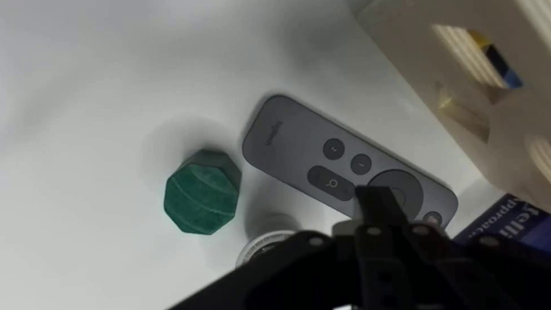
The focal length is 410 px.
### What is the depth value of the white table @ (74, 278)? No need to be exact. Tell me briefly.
In this image, the depth of the white table @ (74, 278) is roughly 27 cm.

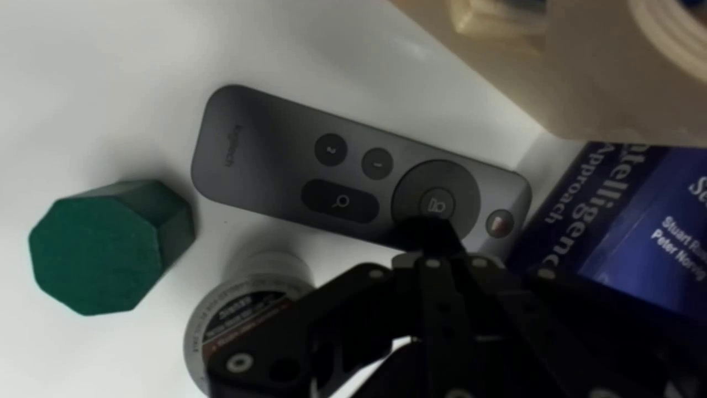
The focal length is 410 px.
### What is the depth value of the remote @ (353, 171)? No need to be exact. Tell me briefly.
In this image, the depth of the remote @ (353, 171) is roughly 17 cm.

